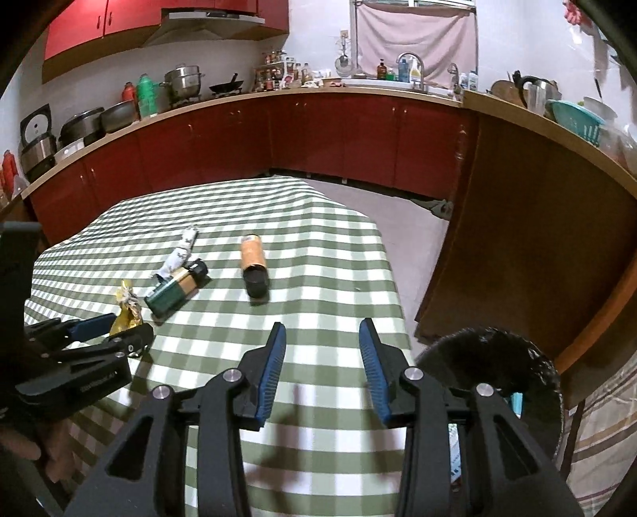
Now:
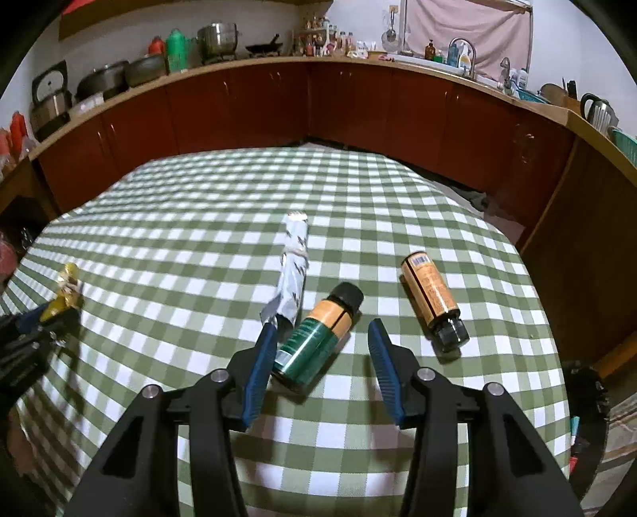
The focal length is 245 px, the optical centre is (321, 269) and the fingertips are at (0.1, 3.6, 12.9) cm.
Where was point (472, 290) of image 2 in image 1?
[297, 258]
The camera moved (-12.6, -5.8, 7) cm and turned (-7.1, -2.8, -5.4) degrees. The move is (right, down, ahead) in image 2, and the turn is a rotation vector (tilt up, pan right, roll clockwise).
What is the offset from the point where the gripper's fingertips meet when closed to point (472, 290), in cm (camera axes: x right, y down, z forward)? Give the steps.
In image 1: (297, 258)
Lens distortion: too large to triangulate
Estimated depth: about 16.4 cm
Right of the camera: about 11.7 cm
Down from the camera: about 1.7 cm
Offset = (right, down, depth) - fingertips = (11.7, 1.7, 16.4) - (0.1, 3.6, 12.9) = (11.6, -1.9, 3.5) cm
Between the fingers? no
